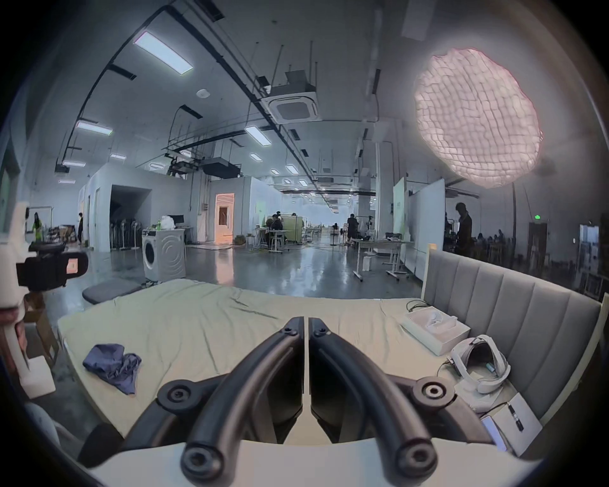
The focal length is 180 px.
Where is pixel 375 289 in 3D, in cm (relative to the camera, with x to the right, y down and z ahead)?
(111.6, 73.0, 266.1)

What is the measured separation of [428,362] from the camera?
0.466 m

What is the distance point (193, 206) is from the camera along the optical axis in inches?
270.43

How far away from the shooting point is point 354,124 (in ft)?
18.715

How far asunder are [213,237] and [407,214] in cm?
734.4

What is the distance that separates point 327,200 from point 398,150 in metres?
3.499

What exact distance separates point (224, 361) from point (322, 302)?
2.289 feet

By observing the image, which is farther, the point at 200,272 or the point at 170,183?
the point at 170,183

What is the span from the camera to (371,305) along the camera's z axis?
103.2cm

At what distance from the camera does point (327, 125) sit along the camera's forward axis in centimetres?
599.2

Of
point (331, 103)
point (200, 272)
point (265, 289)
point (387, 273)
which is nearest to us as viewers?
point (265, 289)

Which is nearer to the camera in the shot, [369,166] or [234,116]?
[234,116]

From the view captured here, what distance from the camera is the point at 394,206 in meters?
4.291

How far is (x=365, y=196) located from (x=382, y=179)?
152.8cm

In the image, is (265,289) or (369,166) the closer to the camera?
(265,289)

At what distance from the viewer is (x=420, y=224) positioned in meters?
3.131

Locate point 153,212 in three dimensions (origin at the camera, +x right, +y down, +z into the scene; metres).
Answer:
(-5.676, -1.177, 5.214)

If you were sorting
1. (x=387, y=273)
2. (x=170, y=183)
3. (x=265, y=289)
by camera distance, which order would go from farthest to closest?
(x=170, y=183)
(x=387, y=273)
(x=265, y=289)

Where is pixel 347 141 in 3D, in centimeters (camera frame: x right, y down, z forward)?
(183.5, -439.4, 684.6)

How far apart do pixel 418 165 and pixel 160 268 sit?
811.1 centimetres

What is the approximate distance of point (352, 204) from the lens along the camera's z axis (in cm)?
729.8

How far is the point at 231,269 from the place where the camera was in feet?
12.121

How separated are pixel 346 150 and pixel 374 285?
664.2 cm
